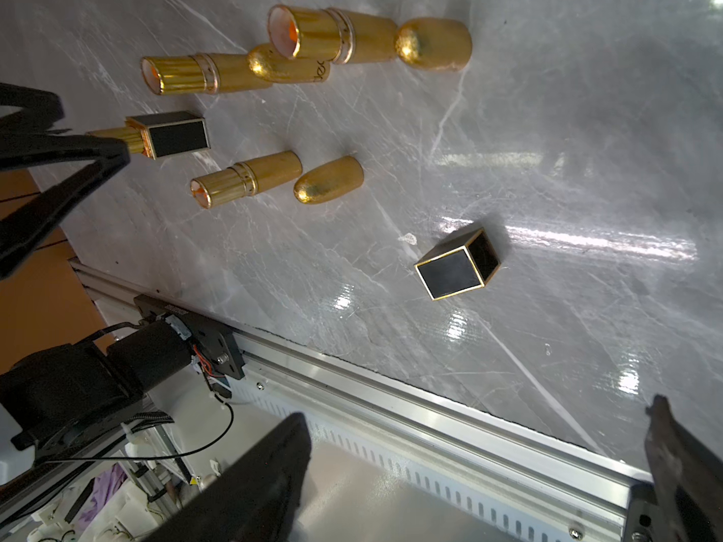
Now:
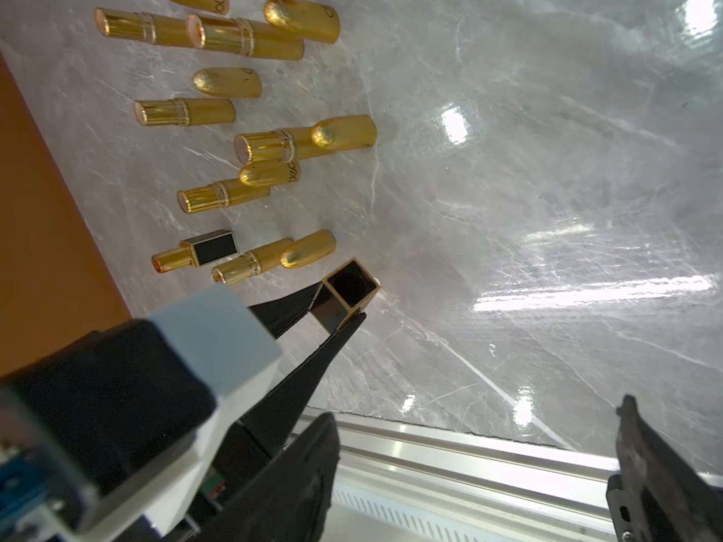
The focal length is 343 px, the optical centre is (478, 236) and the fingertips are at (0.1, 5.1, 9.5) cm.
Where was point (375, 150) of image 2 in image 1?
[460, 77]
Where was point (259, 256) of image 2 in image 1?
[256, 172]
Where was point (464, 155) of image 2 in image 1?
[600, 128]
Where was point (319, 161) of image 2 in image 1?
[366, 67]
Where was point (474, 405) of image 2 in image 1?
[502, 391]
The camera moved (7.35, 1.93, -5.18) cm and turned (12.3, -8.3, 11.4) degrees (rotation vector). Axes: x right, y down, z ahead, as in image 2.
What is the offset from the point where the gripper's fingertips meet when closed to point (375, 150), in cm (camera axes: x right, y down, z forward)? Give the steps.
In image 1: (460, 77)
Lens distortion: small
With the camera's turn undone = (460, 77) rotated by (-12.3, 8.3, -11.4) degrees = (487, 161)
Disparity in x = 487 - 375 = 112 px
Pixels from centre = 487 - 478 = 9 px
Depth = (focal length * move right - pixels from centre * move ahead) / disparity = (343 * 7.35 - 9 * (-5.18)) / 112 = (2521.05 - (-46.62)) / 112 = 2567.67 / 112 = 22.9 cm
Right of the camera: about -6.9 cm
Down from the camera: about -5.3 cm
From the fingertips = (right, down, depth) - fingertips = (-6.9, -5.3, 22.9) - (0.1, 5.1, 9.5) = (-7.0, -10.4, 13.4) cm
If I closed now, would that point be between the fingertips? no
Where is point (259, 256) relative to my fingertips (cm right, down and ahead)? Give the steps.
In image 1: (256, 172)
Lens distortion: small
With the camera's turn undone = (256, 172) rotated by (-12.3, 8.3, -11.4) degrees = (321, 285)
Disparity in x = 321 - 259 = 62 px
Pixels from centre = 321 - 478 = -157 px
Depth = (focal length * move right - pixels from centre * move ahead) / disparity = (343 * 7.35 - (-157) * (-5.18)) / 62 = (2521.05 - 813.26) / 62 = 1707.79 / 62 = 27.5 cm
Right of the camera = (x - centre x) * depth / focal length = (259 - 478) * 27.5 / 343 = -17.6 cm
Down from the camera = (y - centre y) * depth / focal length = (256 - 236) * 27.5 / 343 = 1.6 cm
From the fingertips = (right, down, depth) - fingertips = (-17.6, 1.6, 27.5) - (0.1, 5.1, 9.5) = (-17.7, -3.5, 18.0) cm
If I closed now, would that point be between the fingertips? no
